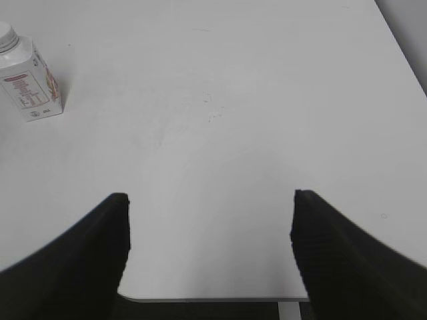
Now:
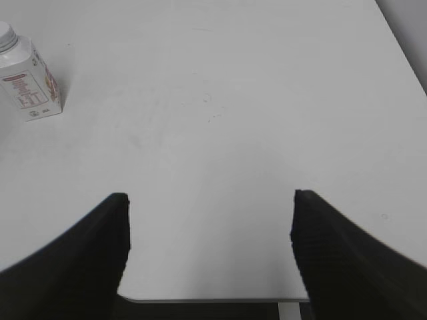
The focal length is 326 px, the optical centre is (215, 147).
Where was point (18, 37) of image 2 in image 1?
[19, 38]
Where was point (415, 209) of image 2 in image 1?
[414, 209]
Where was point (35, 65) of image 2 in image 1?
[36, 65]
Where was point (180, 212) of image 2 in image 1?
[180, 212]
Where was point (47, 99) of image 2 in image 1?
[47, 99]
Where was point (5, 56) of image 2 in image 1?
[6, 56]
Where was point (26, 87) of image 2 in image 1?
[27, 87]
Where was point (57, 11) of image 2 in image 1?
[57, 11]
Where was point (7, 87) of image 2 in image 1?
[8, 87]
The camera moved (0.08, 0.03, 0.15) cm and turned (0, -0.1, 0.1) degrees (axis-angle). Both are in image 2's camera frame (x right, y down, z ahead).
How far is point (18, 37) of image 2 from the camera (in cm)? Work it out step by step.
In image 1: (19, 38)
Lens distortion: small
Corrected for the turn = (19, 38) rotated by (0, 0.1, -0.1) degrees = (20, 38)
Parallax in x = 20 - 18 = 2 px, too small to triangulate
Depth ~ 38.0 cm
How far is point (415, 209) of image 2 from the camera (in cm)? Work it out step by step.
In image 1: (414, 209)
Lens distortion: small
Corrected for the turn = (414, 209) rotated by (0, 0.1, -0.1) degrees = (415, 209)
Parallax in x = 415 - 415 = 0 px, too small to triangulate
Depth ~ 36.9 cm
